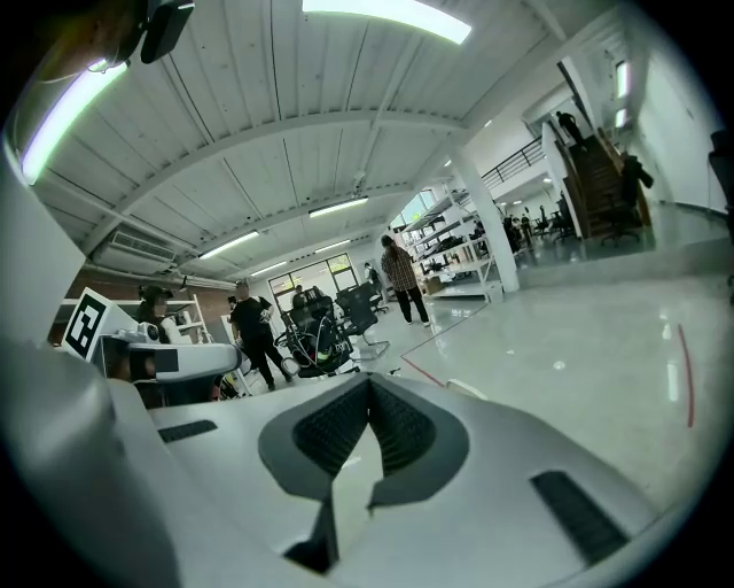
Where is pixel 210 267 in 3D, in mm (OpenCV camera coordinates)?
(-4054, -579, 3472)

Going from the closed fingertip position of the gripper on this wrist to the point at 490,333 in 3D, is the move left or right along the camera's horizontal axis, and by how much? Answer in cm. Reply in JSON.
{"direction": "right", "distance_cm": 130.1}

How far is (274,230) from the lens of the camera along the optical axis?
3521 mm

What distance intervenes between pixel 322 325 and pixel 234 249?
3635 mm

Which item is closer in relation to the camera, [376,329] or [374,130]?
[374,130]

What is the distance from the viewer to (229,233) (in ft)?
8.885

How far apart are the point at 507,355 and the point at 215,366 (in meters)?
1.729

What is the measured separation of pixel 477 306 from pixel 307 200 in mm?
3544

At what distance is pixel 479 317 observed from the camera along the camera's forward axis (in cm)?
208.7

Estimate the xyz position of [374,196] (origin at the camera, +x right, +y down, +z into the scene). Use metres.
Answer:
(0.100, -2.000, 3.472)

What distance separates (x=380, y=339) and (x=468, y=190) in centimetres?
294.6

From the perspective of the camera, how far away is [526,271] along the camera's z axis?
2152 millimetres

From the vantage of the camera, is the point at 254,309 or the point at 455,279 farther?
the point at 455,279

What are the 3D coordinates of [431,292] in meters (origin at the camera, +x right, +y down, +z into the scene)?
(1.454, 0.059, 3.930)

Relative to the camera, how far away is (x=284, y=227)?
3632 mm

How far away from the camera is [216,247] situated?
232.8 centimetres

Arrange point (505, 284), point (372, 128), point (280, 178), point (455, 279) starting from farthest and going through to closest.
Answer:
point (455, 279)
point (505, 284)
point (280, 178)
point (372, 128)

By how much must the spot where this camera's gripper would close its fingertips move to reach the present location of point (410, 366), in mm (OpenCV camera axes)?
(424, 748, 1580)

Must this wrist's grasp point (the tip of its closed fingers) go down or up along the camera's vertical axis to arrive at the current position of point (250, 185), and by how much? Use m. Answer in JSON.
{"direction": "up", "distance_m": 1.529}

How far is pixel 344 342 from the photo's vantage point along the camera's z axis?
1.609 metres

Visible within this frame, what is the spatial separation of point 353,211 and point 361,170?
1860mm

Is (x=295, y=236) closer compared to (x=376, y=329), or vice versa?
(x=376, y=329)

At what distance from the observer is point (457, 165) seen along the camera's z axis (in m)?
2.422

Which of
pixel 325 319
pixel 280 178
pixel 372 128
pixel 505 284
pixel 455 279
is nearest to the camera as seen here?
pixel 325 319

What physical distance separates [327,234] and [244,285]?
3.052 m

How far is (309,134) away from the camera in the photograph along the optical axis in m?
1.587

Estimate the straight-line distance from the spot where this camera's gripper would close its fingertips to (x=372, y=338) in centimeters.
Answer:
306.3
